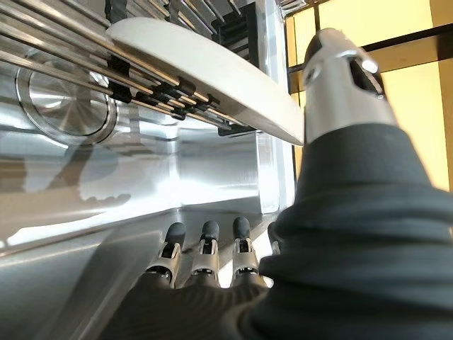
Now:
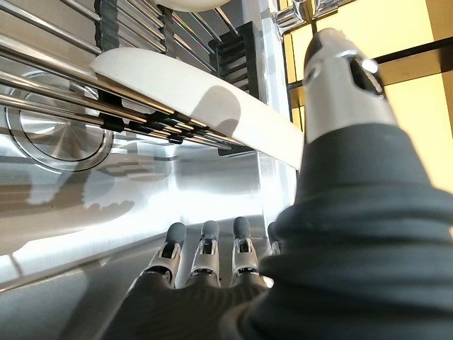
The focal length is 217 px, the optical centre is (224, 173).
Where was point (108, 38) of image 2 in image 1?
[117, 12]
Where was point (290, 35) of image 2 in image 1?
[292, 17]
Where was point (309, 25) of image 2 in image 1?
[312, 9]
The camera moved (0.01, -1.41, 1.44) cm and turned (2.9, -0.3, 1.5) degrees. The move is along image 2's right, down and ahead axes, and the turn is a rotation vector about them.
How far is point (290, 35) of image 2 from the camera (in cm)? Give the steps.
Same point in image 1: (292, 17)
Lens distortion: small
Without the rotation = (292, 17) rotated by (-2.9, 0.3, -1.5) degrees = (287, 31)
Shift in y = 31 − 35 = -4 px, too small to triangulate
Depth ≈ 40.8 cm
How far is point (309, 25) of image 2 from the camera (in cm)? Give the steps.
Same point in image 1: (312, 9)
Lens distortion: small
Without the rotation = (312, 9) rotated by (-2.9, 0.3, -1.5) degrees = (306, 23)
Shift in x = 306 − 309 = -3 px, too small to triangulate
Depth ≈ 39.5 cm
